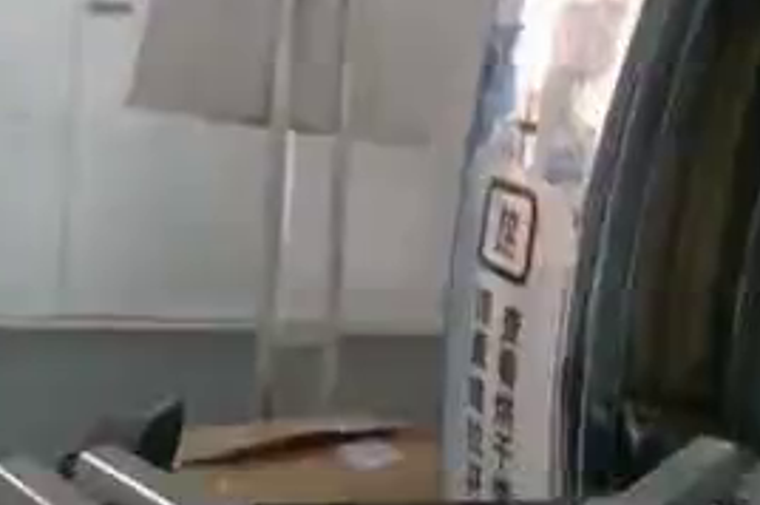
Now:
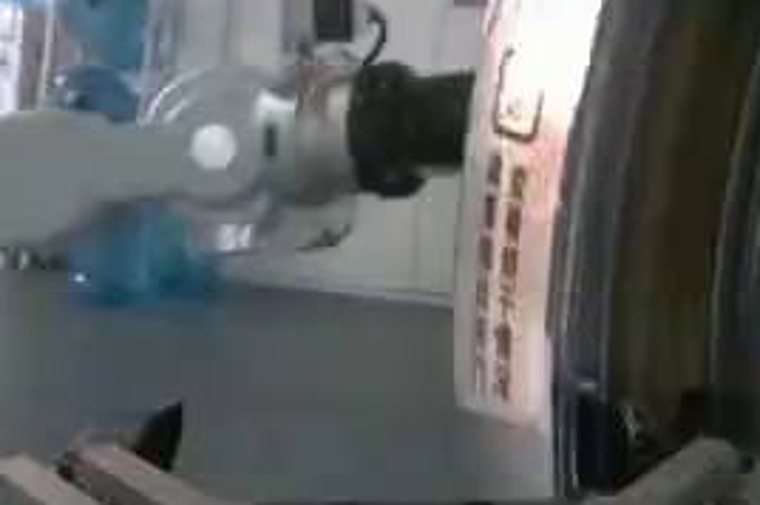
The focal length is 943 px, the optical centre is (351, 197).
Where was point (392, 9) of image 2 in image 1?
[25, 15]
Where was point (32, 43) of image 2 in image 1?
out of view
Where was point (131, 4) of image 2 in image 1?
out of view
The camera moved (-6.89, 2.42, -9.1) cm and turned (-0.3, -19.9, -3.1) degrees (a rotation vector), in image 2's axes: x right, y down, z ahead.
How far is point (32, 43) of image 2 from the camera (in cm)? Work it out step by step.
Same point in image 1: out of view, so can't triangulate
Depth ~ 272.7 cm
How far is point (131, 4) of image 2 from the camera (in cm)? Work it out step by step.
Same point in image 1: out of view, so can't triangulate
Depth ~ 276.6 cm
